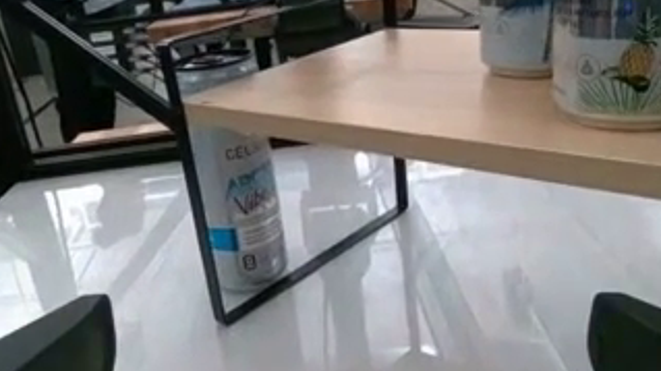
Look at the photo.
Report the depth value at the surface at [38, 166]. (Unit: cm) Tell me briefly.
Around 76.9 centimetres.
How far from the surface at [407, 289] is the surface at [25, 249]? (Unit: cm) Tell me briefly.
Around 35.0 centimetres.
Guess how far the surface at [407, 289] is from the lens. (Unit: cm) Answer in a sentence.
Its depth is about 45.0 centimetres.
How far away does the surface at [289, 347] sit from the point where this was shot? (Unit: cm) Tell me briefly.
40.4 centimetres from the camera.
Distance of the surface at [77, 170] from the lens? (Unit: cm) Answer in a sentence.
That's 77.2 centimetres.
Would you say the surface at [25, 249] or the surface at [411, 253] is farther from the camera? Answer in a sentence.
The surface at [25, 249] is more distant.
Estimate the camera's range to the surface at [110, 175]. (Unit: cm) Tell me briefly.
Roughly 74.5 centimetres.
